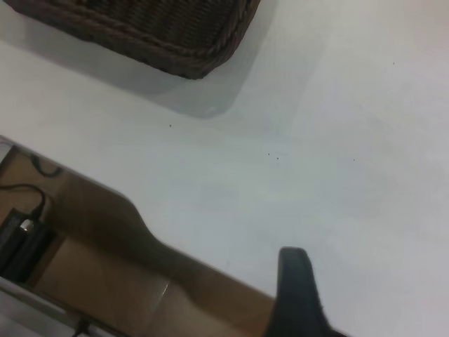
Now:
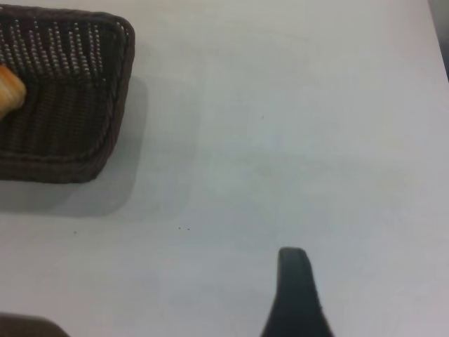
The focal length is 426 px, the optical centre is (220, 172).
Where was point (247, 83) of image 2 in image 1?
[391, 19]
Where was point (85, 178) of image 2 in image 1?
[193, 75]
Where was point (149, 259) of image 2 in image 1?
[232, 174]
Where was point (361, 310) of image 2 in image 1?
[428, 296]
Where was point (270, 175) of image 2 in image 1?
[381, 129]
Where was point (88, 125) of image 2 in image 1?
[210, 20]
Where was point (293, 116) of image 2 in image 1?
[430, 71]
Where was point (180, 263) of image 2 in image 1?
[260, 188]
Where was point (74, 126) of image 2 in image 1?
[196, 17]
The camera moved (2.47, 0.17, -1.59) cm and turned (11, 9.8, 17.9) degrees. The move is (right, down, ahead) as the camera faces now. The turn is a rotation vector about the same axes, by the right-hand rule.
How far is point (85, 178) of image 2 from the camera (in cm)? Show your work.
Match in image 1: (193, 75)
Lens distortion: small
With the camera's turn undone = (193, 75) rotated by (-11, -9.8, -17.9) degrees = (104, 180)
Shift in x = 104 - 85 = 19 px
Pixels from centre = 104 - 220 = -116 px
Depth = (focal length * move right - pixels from centre * move ahead) / shift = (426 * 2.47 - (-116) * (-1.59)) / 19 = (1052.22 - 184.44) / 19 = 867.78 / 19 = 45.7 cm
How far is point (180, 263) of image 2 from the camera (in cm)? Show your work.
Match in image 1: (260, 188)
Lens distortion: small
With the camera's turn undone = (260, 188) rotated by (-11, -9.8, -17.9) degrees = (204, 268)
Shift in x = 204 - 180 = 24 px
Pixels from centre = 204 - 220 = -16 px
Depth = (focal length * move right - pixels from centre * move ahead) / shift = (426 * 2.47 - (-16) * (-1.59)) / 24 = (1052.22 - 25.44) / 24 = 1026.78 / 24 = 42.8 cm
